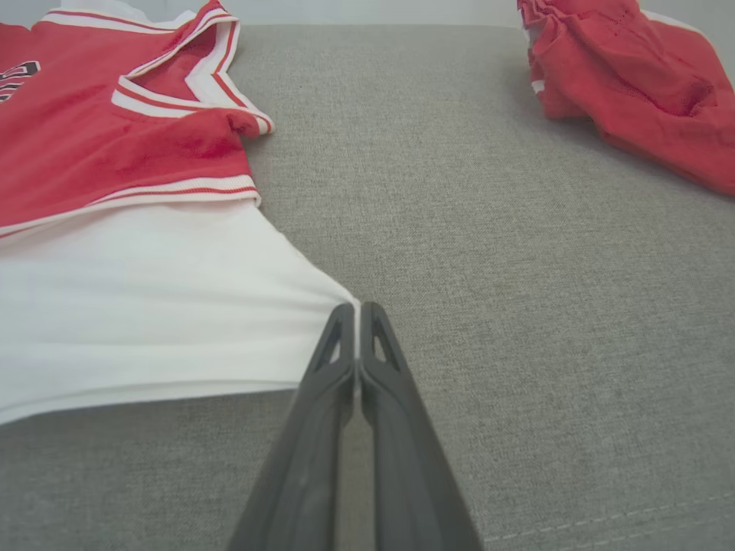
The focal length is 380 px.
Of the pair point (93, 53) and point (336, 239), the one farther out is point (93, 53).
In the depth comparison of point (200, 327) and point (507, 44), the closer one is point (200, 327).
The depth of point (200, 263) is 14.6 centimetres.
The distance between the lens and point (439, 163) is 20.6 centimetres.
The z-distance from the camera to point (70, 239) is 14.8 centimetres.
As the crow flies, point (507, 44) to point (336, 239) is 30.7 centimetres.
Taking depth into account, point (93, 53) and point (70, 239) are 18.1 centimetres apart.
